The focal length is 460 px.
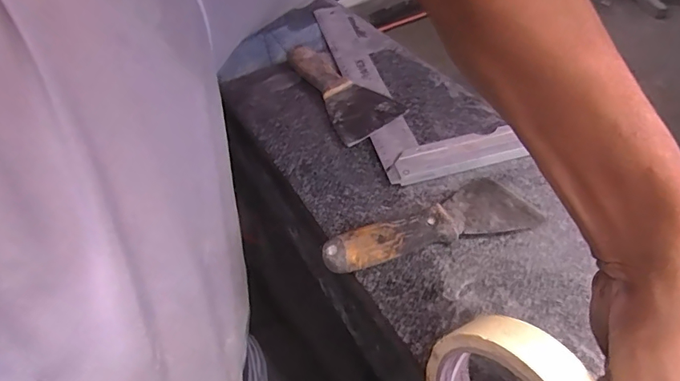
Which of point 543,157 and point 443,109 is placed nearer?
point 543,157

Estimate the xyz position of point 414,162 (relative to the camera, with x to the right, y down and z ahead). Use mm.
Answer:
(67, -25, 410)

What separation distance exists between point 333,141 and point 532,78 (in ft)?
0.801

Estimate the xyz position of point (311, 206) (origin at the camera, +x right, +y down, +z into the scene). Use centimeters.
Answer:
(-2.5, 1.4, 40.4)

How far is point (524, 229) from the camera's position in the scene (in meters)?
0.363

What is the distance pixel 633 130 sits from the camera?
0.684 ft

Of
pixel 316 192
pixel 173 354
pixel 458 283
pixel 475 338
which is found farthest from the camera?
pixel 316 192

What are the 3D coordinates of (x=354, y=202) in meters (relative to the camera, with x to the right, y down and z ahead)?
(0.012, 0.010, 0.402)

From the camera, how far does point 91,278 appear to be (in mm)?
213

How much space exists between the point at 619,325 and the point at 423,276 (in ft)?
0.517

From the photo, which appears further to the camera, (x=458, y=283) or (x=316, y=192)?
(x=316, y=192)

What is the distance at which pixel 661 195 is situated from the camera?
0.642ft

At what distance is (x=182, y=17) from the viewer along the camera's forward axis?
8.42 inches

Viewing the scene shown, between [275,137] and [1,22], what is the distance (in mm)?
324

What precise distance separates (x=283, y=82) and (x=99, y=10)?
0.370m

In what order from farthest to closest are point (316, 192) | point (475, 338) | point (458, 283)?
point (316, 192), point (458, 283), point (475, 338)

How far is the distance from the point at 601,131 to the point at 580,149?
1.2 centimetres

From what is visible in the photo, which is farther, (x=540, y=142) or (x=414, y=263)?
(x=414, y=263)

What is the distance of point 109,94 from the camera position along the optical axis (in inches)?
7.65

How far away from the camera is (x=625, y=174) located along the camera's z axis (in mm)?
208

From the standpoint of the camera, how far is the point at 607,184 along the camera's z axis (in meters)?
0.215

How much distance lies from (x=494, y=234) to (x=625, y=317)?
0.538 ft

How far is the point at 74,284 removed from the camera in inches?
8.15
